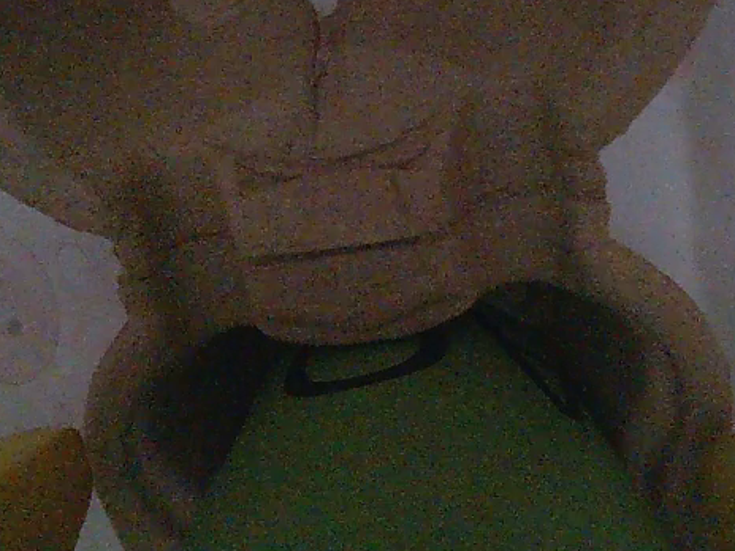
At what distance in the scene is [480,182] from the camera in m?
0.084

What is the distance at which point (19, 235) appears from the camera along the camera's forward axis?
13.9 cm

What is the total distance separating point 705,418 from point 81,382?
0.443 ft

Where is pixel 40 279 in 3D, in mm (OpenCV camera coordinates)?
(-74, 1, 143)

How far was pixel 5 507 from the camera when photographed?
3.11 inches

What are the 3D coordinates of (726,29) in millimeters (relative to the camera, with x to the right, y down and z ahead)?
(65, -45, 107)

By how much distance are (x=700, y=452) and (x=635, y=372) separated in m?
0.016

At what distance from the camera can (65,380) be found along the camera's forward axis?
15.4 centimetres

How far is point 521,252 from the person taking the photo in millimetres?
85

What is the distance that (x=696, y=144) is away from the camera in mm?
117

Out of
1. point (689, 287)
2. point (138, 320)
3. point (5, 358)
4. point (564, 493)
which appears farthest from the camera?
point (5, 358)

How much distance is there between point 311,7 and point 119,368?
6.9 centimetres

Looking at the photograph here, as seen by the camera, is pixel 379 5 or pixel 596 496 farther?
pixel 379 5

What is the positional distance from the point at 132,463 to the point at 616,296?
0.080 meters

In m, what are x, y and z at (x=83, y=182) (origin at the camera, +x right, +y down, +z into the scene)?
(-0.040, -0.013, 0.088)

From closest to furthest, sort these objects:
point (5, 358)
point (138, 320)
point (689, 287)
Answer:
point (138, 320), point (689, 287), point (5, 358)

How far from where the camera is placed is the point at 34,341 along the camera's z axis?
0.493 ft

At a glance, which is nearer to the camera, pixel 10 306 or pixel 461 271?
pixel 461 271

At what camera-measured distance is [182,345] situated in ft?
0.315

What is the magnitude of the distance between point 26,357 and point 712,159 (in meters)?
0.159

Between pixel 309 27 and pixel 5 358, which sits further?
pixel 5 358

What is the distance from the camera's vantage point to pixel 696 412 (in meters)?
0.090
